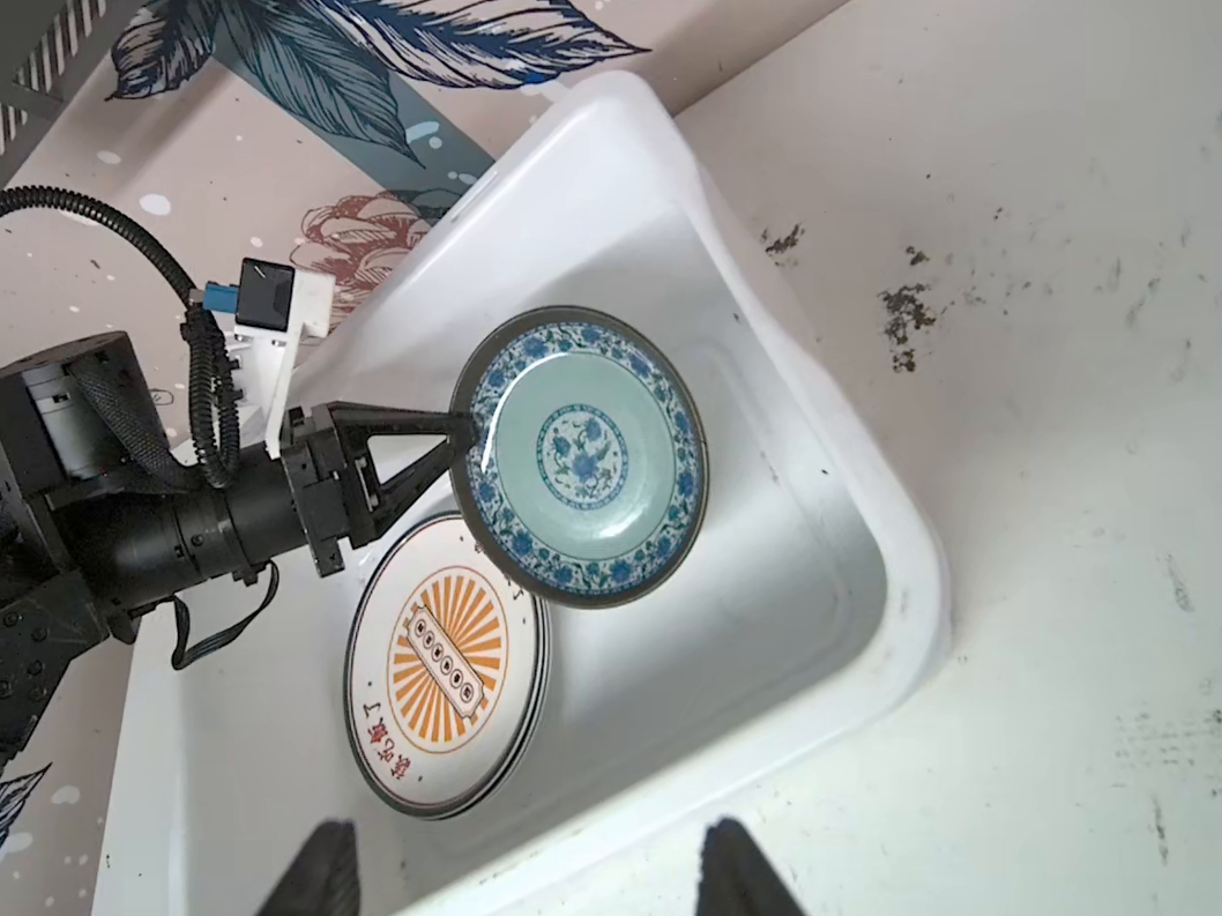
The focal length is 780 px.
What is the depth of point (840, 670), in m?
0.239
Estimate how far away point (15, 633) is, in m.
0.327
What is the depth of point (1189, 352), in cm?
32.5
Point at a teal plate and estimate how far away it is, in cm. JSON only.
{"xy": [580, 478], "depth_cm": 41.6}
